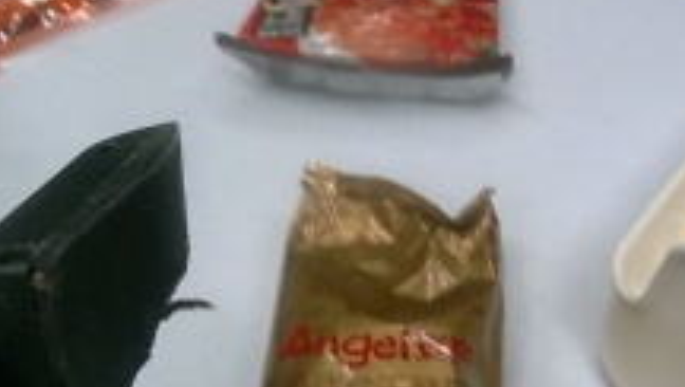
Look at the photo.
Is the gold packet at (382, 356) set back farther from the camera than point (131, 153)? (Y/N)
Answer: Y.
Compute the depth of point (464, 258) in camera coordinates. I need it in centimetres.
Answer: Maybe 25.2 cm.
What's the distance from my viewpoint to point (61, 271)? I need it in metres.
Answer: Estimated at 0.067 m.
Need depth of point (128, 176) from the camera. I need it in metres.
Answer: Around 0.079 m.
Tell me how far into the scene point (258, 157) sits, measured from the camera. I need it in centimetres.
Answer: Roughly 33.9 cm from the viewpoint.
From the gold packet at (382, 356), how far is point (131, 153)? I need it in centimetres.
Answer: That's roughly 15.1 cm.
